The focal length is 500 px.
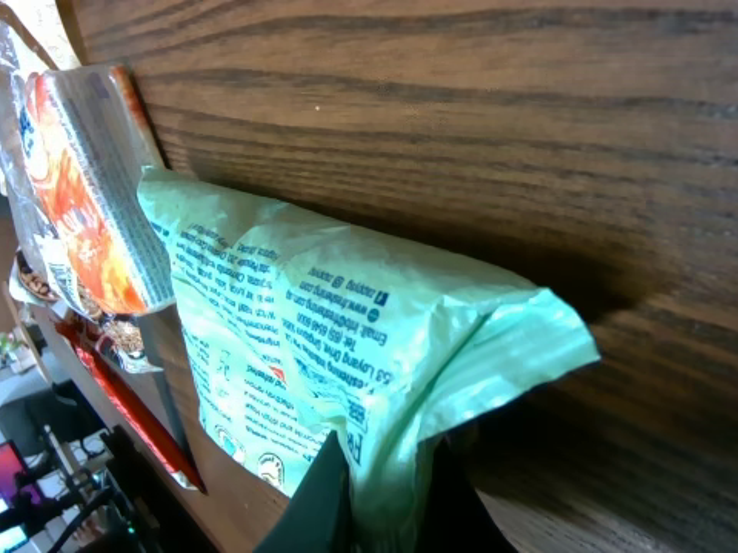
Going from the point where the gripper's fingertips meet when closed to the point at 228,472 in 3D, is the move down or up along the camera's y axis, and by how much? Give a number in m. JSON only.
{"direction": "down", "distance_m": 0.064}

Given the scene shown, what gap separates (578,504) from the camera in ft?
0.275

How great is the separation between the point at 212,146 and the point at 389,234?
65 millimetres

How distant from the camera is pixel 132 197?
0.154 metres

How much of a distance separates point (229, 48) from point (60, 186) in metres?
0.085

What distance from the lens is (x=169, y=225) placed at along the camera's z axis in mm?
124

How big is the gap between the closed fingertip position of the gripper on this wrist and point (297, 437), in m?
0.023

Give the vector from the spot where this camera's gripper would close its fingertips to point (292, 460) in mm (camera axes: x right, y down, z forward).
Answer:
(-21, 6, 15)

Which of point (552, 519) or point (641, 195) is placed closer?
point (641, 195)

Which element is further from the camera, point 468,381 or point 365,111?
point 365,111

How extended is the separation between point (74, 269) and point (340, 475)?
0.491ft

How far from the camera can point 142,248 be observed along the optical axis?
155mm

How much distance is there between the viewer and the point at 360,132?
0.090 meters

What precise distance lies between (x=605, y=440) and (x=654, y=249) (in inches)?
1.29

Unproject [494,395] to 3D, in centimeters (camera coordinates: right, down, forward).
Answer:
(1.7, 1.6, 6.6)

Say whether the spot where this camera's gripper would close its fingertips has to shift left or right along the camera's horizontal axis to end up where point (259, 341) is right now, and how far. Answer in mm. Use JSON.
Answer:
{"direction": "left", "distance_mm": 27}

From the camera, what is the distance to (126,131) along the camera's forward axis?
0.506 ft

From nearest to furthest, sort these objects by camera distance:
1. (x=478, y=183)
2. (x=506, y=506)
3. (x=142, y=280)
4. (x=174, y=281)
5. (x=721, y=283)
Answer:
(x=721, y=283)
(x=478, y=183)
(x=506, y=506)
(x=174, y=281)
(x=142, y=280)

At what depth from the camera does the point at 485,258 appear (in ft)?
0.260

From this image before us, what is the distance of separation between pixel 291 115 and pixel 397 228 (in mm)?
34

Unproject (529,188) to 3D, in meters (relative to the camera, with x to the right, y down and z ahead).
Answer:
(0.023, -0.012, 0.068)

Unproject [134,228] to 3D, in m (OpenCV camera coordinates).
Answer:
(-0.070, -0.015, 0.154)

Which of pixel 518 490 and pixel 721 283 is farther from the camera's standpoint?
pixel 518 490

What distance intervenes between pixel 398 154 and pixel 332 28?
2.4 centimetres

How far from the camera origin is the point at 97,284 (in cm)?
17.4

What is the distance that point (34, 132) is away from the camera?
0.519ft

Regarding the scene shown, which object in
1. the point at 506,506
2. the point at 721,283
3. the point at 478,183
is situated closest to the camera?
the point at 721,283
